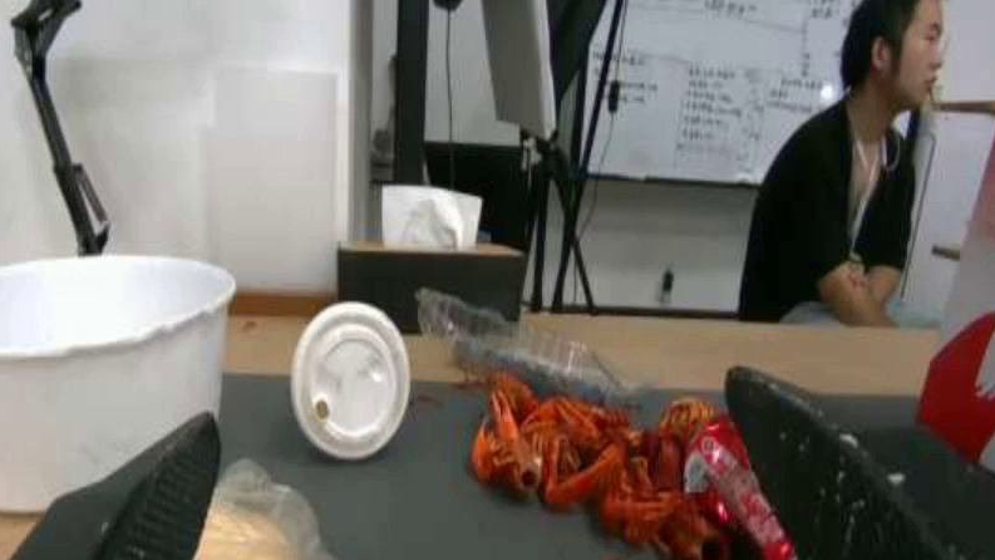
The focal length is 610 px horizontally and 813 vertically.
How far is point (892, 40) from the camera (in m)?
1.60
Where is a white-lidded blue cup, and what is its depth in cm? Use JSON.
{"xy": [351, 377], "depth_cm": 45.4}
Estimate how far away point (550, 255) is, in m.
2.79
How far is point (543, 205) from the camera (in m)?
2.56
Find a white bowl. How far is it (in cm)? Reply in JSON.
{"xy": [55, 369], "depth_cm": 35.6}
